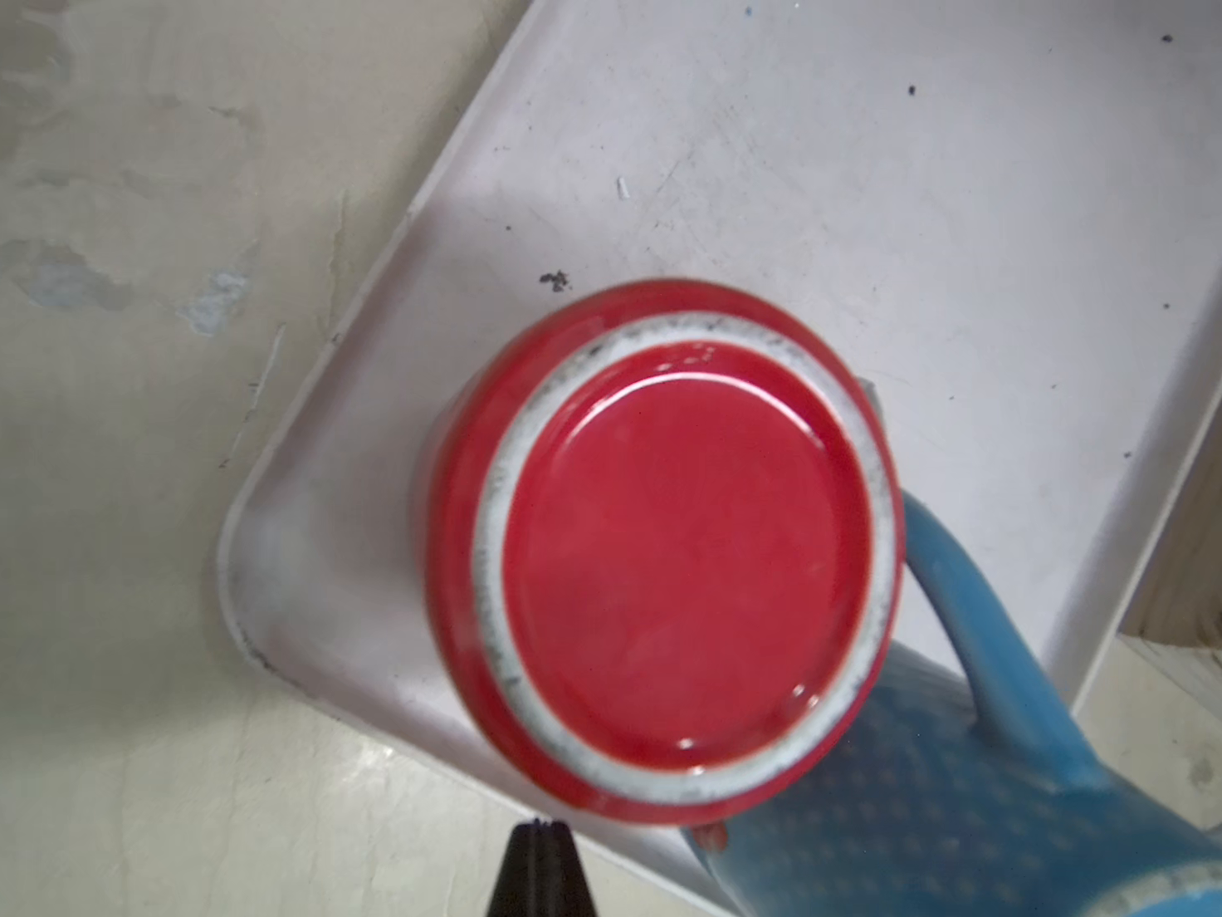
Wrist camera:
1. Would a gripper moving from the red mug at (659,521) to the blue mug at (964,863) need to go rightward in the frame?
yes
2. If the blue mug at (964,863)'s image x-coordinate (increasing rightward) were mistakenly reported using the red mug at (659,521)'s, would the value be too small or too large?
too small
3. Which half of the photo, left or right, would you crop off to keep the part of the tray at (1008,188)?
left
